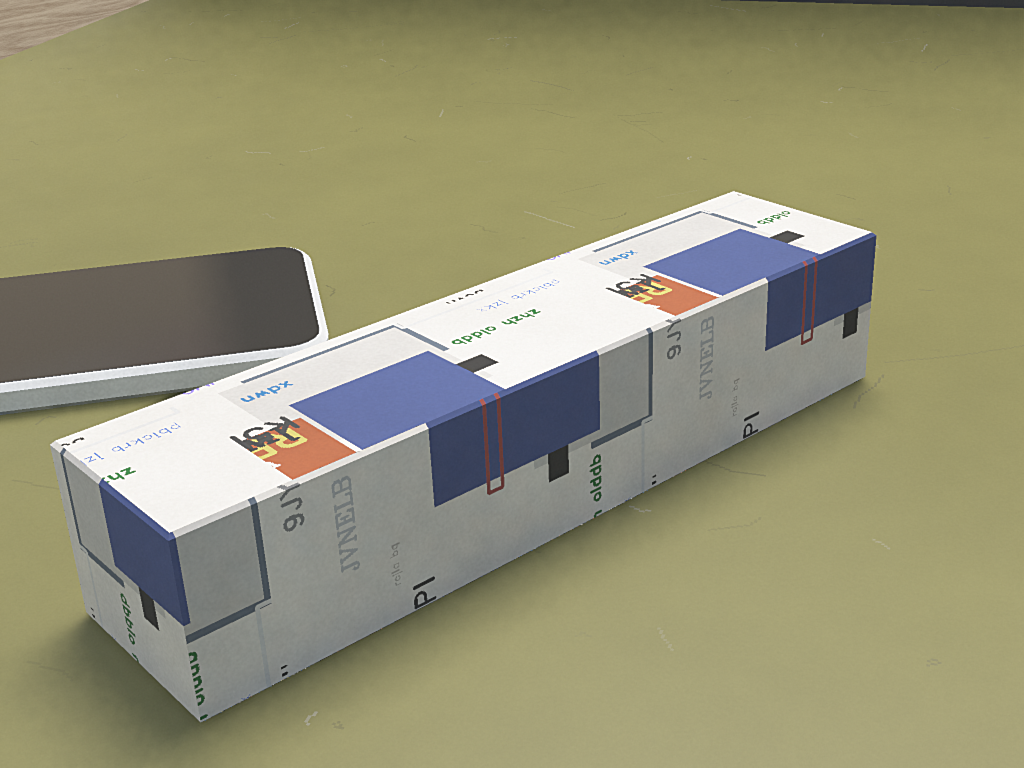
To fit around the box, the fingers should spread 5.6 cm.
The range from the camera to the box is 25.0 cm.
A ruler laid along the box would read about 18.3 cm.
